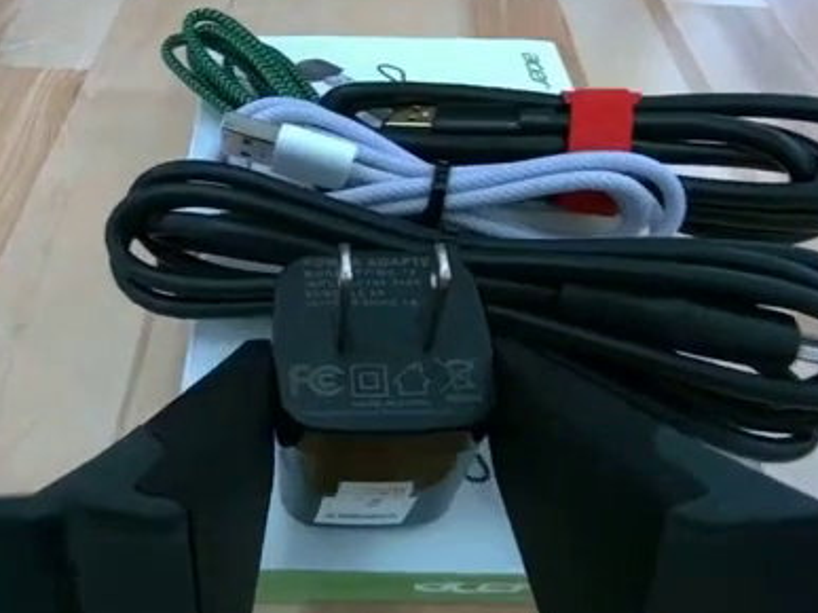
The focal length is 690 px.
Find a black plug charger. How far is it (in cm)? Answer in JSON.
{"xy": [379, 313], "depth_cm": 10.0}
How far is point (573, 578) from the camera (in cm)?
7.5
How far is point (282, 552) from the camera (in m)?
0.120
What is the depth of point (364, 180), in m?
0.148
